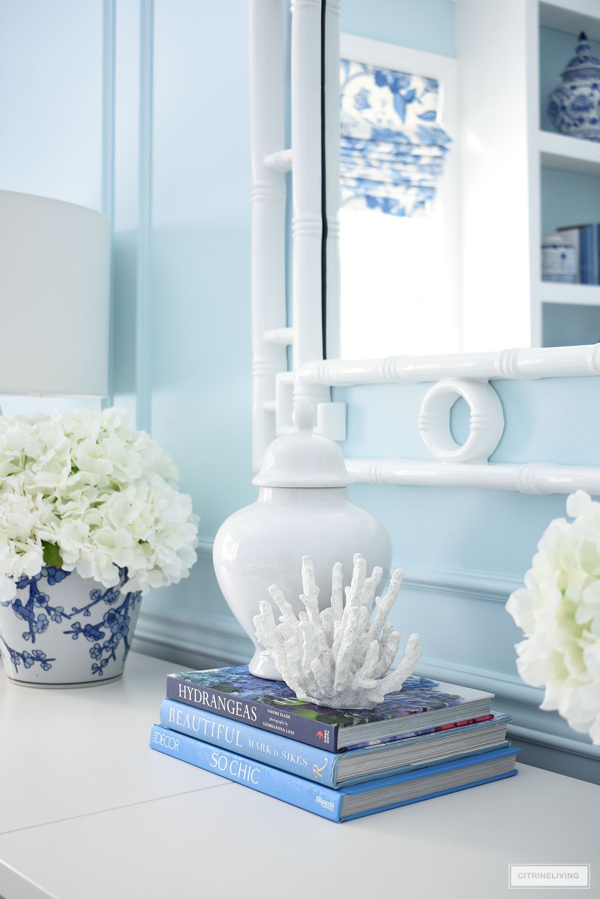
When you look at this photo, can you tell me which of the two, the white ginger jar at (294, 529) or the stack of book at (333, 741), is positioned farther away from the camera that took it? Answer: The white ginger jar.
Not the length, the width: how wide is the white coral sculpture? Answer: 0.5 ft.
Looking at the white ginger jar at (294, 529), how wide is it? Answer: 0.5 ft.
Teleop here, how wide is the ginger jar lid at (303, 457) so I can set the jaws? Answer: 0.3 ft.
